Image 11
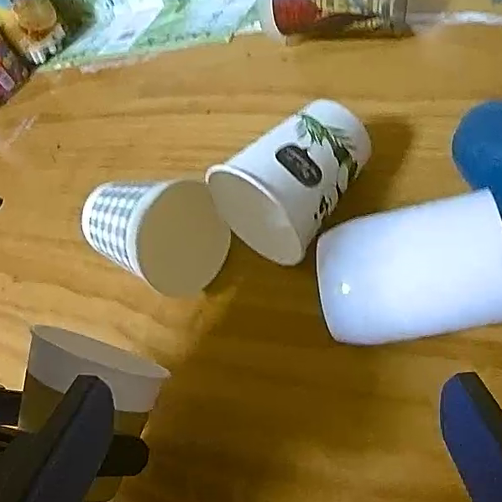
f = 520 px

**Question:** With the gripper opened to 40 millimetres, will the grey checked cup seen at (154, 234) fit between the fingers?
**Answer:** nope

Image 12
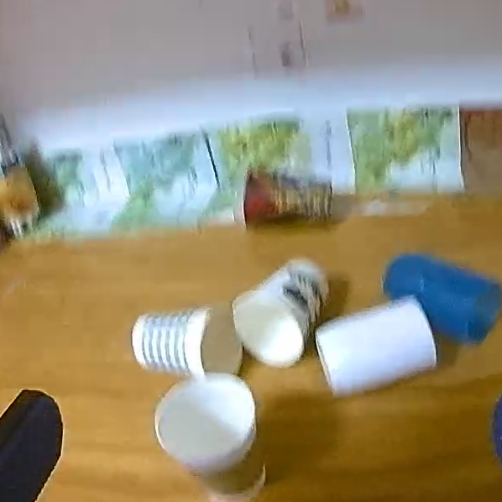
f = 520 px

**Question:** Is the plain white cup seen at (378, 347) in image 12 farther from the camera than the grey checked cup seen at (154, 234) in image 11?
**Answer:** yep

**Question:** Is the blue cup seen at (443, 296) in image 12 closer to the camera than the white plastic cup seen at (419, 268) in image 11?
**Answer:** nope

